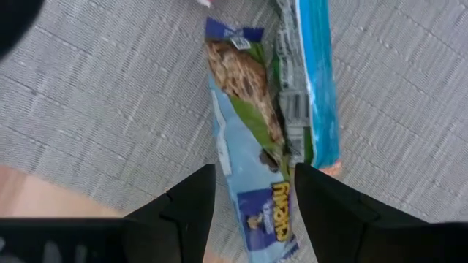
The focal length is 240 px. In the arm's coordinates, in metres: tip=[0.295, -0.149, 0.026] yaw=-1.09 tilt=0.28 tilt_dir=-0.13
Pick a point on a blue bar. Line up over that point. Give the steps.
Blue bar: pixel (245, 147)
Spot straight below the gripper: (249, 165)
Gap right in the picture: about -0.003 m
Gap up in the picture: about 0.010 m
Picture right, in the arm's axes = (cos(yaw), sin(yaw)) = (cos(-1.09), sin(-1.09)) = (0.462, -0.887)
Picture up, in the arm's axes = (-sin(yaw), cos(yaw)) = (0.887, 0.462)
Move = gap right * picture right + gap up * picture up = -0.003 * (0.462, -0.887) + 0.010 * (0.887, 0.462) = (0.007, 0.007) m
Goal = tip + move = (0.295, -0.149) + (0.007, 0.007) = (0.302, -0.142) m
Length of the move = sqrt(0.007^2 + 0.007^2) = 0.010 m
Lined up already (within 0.02 m)? 0.010 < 0.02, so yes
